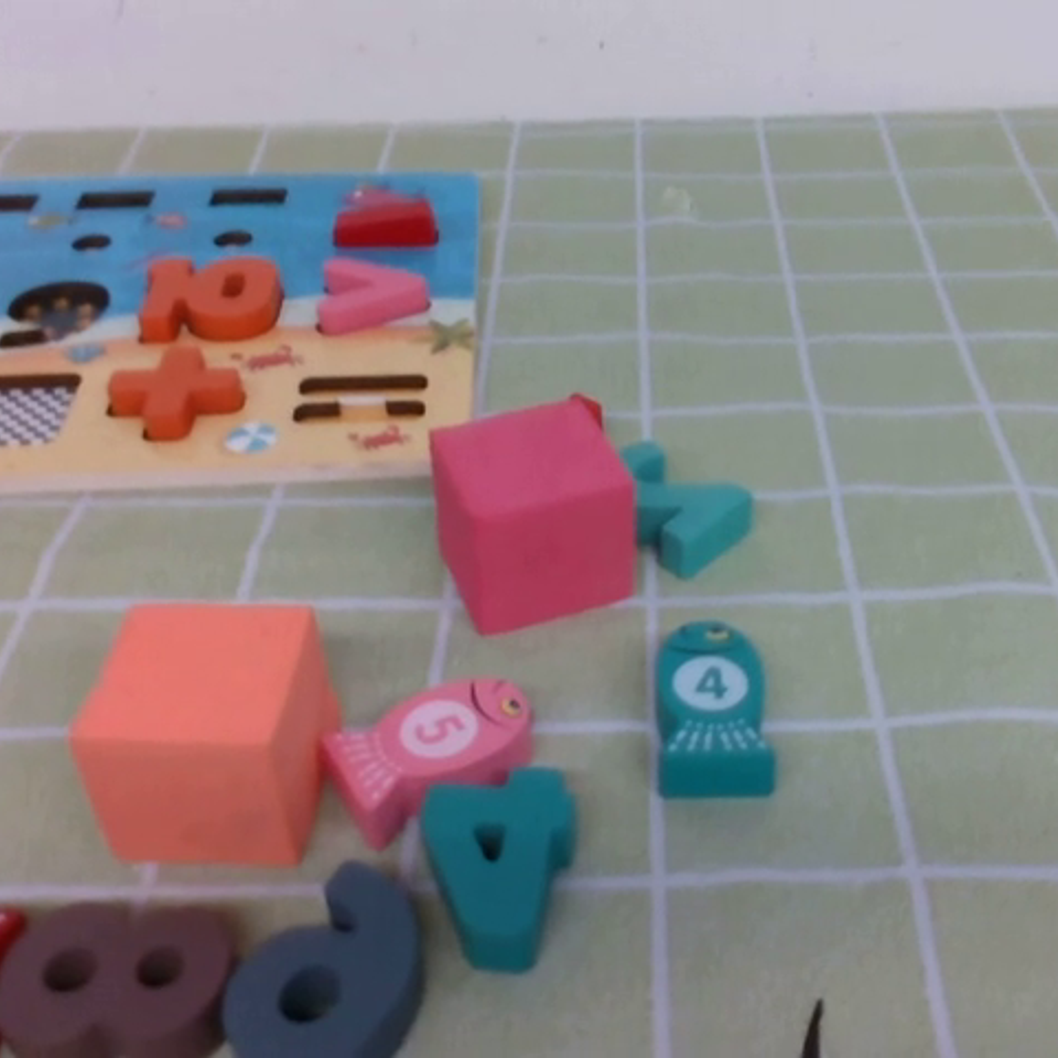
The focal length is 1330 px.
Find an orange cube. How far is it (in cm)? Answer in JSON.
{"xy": [199, 730], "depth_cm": 23.5}
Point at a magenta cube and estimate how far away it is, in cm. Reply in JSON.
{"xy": [534, 523], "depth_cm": 28.8}
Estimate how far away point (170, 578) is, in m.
0.32
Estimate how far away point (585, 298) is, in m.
0.43
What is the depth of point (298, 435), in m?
0.36
